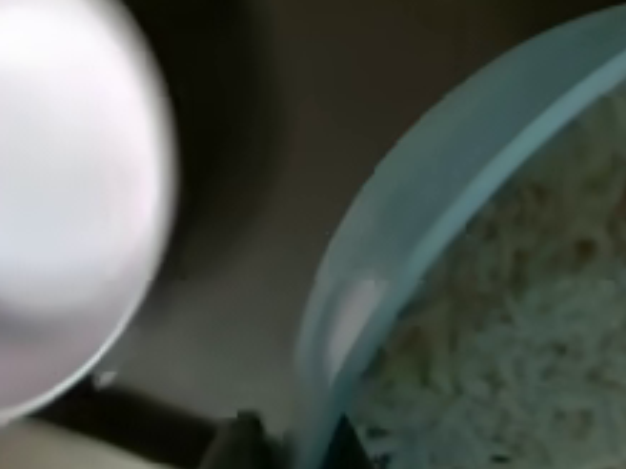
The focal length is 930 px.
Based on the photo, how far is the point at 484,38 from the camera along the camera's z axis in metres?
0.239

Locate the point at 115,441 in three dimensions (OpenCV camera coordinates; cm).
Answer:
(-5.5, 5.7, 26.2)

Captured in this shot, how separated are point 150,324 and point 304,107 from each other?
74 millimetres

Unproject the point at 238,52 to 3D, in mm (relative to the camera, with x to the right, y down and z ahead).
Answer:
(-20, -50, 250)

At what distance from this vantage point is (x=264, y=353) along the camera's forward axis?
0.253 meters

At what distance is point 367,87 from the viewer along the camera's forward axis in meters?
0.245

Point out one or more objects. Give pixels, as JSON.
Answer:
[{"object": "light blue bowl", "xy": [570, 98]}]

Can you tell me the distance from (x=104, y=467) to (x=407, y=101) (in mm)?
131

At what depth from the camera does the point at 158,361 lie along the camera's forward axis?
0.259 meters

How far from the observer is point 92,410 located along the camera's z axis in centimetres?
26.2

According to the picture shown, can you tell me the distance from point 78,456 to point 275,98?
114 millimetres

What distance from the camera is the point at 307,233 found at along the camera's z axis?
0.250m

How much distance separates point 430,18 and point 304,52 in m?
0.035

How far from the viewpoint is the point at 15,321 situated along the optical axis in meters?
0.260

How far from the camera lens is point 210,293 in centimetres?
25.5
